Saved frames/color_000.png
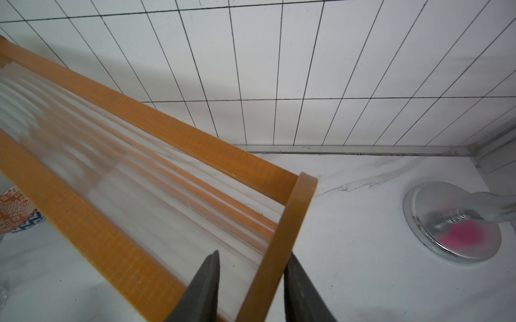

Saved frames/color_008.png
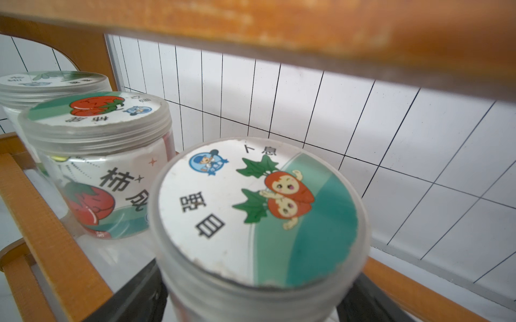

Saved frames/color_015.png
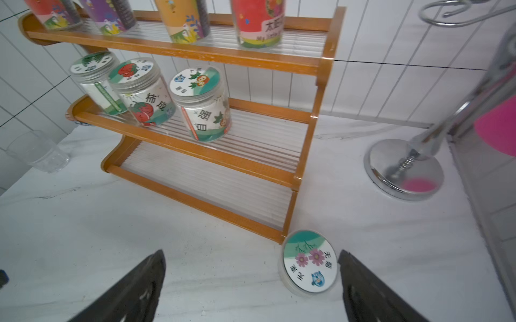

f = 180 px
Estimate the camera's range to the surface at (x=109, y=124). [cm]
36.4 cm

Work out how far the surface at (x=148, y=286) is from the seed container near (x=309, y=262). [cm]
23.6 cm

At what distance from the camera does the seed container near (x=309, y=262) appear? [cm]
26.0 cm

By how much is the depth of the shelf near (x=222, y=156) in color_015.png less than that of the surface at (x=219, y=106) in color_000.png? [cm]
12.6 cm

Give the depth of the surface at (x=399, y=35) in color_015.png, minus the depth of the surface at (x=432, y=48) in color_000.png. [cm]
10.2 cm

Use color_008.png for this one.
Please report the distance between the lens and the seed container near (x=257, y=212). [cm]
6.1 cm

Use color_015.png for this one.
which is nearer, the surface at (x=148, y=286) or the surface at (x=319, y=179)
the surface at (x=148, y=286)

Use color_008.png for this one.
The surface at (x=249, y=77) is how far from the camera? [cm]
36.9 cm

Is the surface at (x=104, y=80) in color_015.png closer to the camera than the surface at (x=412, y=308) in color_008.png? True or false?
false

